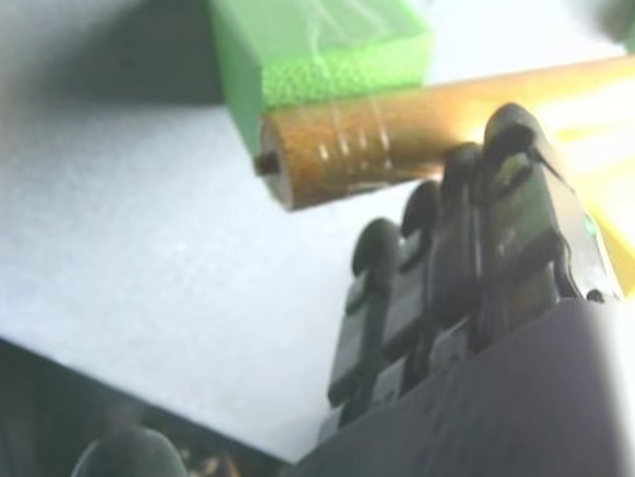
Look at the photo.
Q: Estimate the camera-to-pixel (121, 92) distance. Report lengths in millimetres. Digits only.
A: 222
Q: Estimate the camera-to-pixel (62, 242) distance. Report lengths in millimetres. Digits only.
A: 261
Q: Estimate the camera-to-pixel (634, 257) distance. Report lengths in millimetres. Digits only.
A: 330
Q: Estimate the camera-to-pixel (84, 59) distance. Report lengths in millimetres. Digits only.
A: 209
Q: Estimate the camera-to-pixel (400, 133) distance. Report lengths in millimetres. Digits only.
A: 154
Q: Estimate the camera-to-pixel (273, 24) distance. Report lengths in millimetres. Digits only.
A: 163
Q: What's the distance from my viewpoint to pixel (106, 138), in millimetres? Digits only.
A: 233
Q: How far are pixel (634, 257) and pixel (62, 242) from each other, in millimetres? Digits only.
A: 344
